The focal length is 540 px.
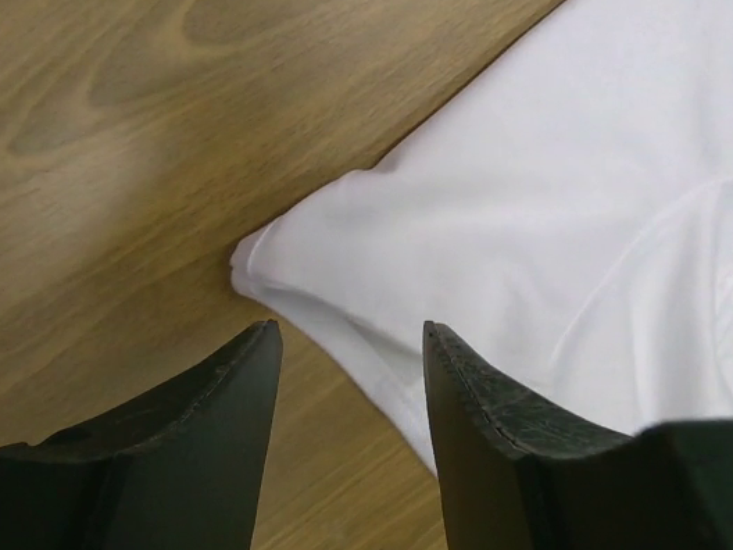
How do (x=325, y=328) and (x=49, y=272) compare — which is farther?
(x=325, y=328)

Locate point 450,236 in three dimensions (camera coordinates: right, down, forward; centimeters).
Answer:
(3.3, -1.5, 21.4)

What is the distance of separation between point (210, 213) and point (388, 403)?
0.103 meters

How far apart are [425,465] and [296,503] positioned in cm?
5.7

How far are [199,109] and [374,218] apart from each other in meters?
0.071

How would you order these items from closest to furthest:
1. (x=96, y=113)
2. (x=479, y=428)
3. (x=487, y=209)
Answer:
(x=479, y=428)
(x=96, y=113)
(x=487, y=209)

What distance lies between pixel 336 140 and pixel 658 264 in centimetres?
16.3

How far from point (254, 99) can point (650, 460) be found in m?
0.170

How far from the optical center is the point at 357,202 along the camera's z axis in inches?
7.76

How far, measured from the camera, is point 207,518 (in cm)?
8.5

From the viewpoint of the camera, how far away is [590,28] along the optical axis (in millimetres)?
210

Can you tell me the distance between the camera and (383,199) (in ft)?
0.659

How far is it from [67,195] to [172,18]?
64 mm

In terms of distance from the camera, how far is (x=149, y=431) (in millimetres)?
76

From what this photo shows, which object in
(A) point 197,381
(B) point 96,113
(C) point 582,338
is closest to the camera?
(A) point 197,381

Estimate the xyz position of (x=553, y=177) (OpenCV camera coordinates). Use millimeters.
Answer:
(77, -40, 221)

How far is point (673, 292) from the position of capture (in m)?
0.256

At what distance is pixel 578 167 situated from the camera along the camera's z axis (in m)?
0.224

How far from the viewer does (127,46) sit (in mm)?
165

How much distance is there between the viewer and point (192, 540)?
0.078 meters

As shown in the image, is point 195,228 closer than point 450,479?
No

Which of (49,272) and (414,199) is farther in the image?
(414,199)

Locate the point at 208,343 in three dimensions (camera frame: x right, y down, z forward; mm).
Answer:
(-56, 25, 195)
